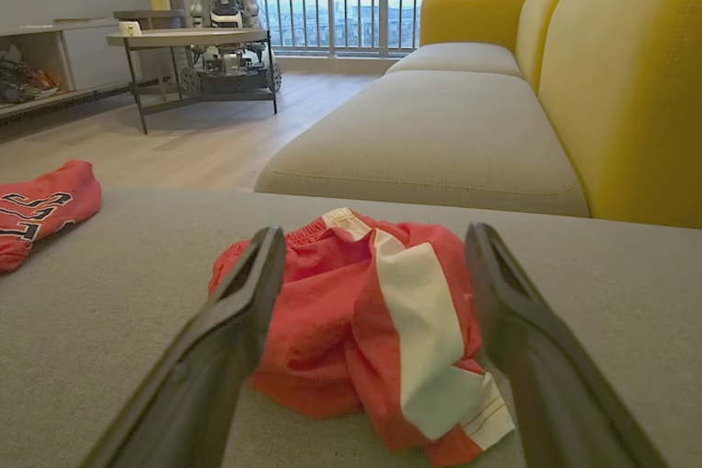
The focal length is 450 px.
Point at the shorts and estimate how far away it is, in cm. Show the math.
Position in the image: (330, 327)
Opposite edges: (375, 430), (425, 224)
Apparent size = sqrt((425 - 375)^2 + (430 - 224)^2) = 212 px
Actual size ≈ 12.0 cm
Distance from the camera = focal length * actual size / apparent size = 450 * 12.0 / 212 = 25.5 cm
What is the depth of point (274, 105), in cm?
266.1
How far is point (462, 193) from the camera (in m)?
0.706
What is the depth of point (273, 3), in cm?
423.4
